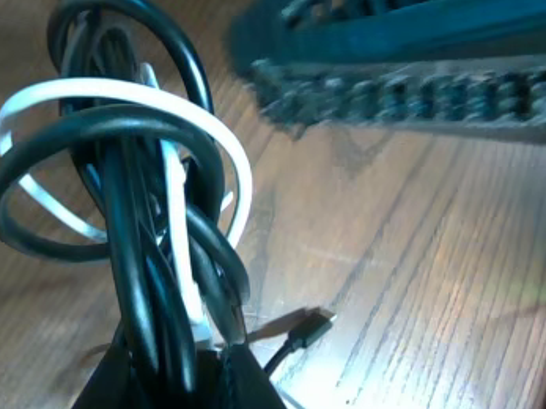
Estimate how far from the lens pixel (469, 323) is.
~30.5 cm.

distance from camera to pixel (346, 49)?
~10.2 cm.

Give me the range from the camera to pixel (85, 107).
~10.1 cm.

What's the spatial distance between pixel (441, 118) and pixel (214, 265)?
~6.2 cm.

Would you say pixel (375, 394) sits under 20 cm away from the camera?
No.

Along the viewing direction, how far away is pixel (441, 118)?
~12.4 cm.

